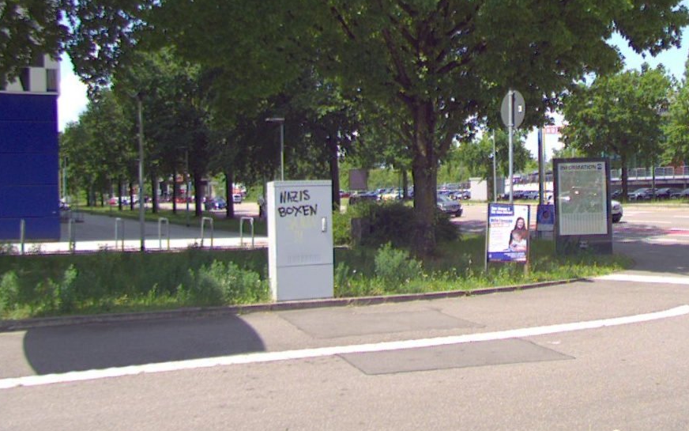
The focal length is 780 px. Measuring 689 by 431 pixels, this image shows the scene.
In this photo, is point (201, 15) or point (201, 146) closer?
point (201, 15)

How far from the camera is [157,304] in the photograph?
965 cm

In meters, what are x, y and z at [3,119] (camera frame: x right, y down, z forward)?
(-11.11, -3.03, 26.45)

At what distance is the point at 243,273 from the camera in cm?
1161

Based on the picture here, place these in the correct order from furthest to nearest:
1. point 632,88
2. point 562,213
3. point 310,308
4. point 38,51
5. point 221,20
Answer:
point 632,88 → point 562,213 → point 38,51 → point 221,20 → point 310,308

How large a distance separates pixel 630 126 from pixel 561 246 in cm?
5348

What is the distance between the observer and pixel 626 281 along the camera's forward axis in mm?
12450

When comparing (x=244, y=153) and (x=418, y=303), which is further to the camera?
(x=244, y=153)

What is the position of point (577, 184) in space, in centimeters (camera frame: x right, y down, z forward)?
(574, -73, 1894)

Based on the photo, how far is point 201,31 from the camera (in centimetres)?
1692

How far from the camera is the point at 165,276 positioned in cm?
1205

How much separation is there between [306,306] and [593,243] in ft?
33.0

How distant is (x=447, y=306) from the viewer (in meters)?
9.61

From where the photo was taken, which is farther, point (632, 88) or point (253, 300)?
point (632, 88)

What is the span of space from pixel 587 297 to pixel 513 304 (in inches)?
51.8

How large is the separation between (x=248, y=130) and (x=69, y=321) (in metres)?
30.3

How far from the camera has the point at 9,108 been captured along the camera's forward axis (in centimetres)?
2653

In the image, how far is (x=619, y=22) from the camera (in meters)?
17.9

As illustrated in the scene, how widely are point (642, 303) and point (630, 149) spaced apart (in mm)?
58234

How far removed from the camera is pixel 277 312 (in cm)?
922

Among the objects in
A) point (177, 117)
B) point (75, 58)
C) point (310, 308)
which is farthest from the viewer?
point (177, 117)

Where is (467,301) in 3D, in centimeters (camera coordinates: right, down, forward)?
(158, 106, 1003)

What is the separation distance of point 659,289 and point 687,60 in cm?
4714
